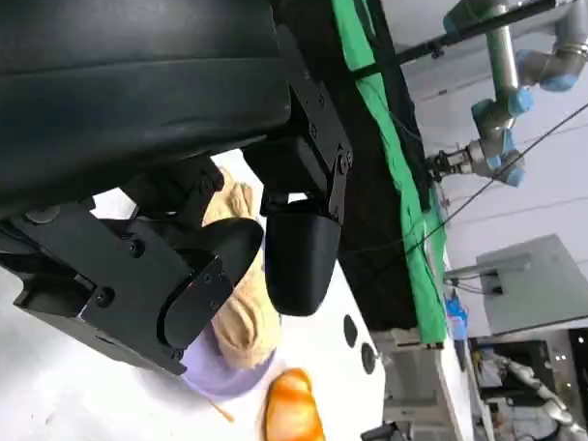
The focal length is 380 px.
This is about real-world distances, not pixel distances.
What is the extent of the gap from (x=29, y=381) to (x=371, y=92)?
0.845 metres

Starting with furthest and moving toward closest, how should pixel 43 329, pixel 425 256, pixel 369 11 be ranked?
pixel 369 11
pixel 425 256
pixel 43 329

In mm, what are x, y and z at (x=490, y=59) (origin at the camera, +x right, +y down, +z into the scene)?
(596, -490, 1140)

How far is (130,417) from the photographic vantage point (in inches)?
10.18

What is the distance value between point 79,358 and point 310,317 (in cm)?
34.7

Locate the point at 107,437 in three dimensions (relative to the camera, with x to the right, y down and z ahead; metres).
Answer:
(-0.119, 0.139, 0.241)

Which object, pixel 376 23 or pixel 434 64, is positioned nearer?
pixel 376 23

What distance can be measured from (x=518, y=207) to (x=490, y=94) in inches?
21.99

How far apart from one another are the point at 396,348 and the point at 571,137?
1.312 metres

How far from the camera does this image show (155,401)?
280mm

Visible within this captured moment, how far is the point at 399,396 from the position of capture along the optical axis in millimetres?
1389

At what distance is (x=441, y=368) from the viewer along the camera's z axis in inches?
42.14

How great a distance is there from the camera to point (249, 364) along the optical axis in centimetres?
32.4

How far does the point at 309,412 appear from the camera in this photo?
0.391 m

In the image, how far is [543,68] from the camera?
1240mm

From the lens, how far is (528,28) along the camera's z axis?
4.559 feet

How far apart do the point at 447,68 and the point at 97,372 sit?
6.347 ft

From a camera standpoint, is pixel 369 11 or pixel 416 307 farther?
pixel 369 11

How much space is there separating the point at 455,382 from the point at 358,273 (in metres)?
0.587

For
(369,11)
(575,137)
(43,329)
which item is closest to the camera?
(43,329)

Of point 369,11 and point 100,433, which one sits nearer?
point 100,433

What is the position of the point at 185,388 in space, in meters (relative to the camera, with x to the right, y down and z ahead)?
(-0.089, 0.137, 0.309)

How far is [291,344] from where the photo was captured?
1.560ft
